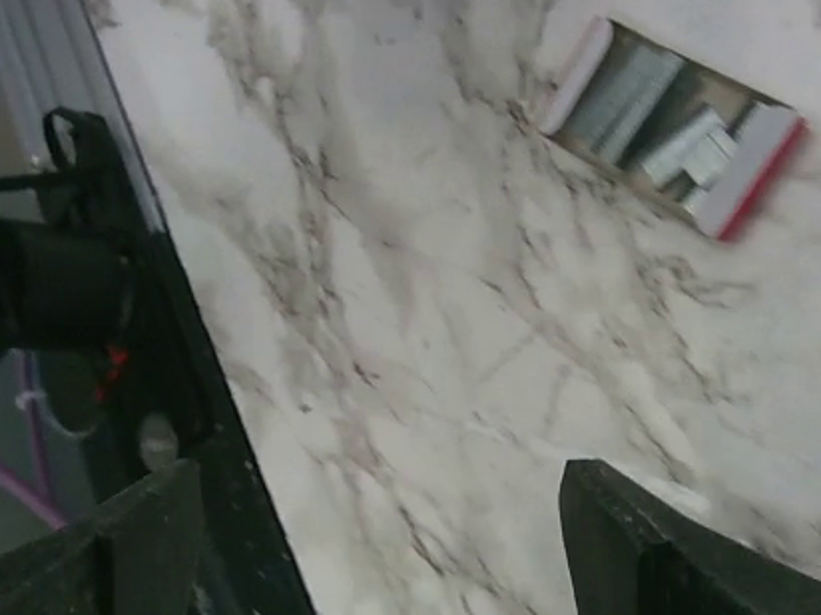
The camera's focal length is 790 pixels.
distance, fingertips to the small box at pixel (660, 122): 150 mm
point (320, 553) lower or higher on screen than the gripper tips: lower
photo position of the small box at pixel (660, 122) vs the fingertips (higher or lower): higher
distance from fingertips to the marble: 146 mm
